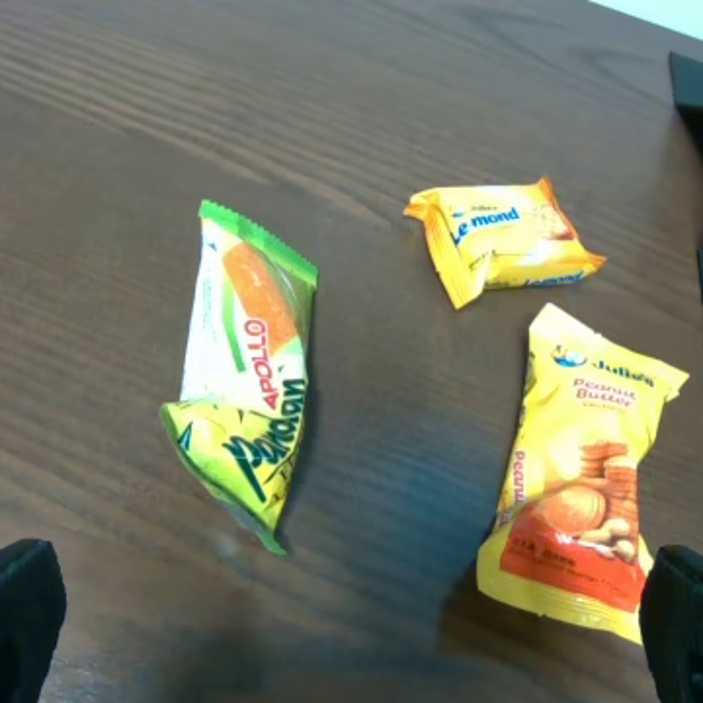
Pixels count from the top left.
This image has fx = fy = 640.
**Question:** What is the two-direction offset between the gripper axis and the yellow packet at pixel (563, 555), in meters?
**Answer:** Right 0.068 m / down 0.072 m.

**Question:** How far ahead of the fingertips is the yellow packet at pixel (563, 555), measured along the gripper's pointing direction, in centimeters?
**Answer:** Roughly 7.9 cm.

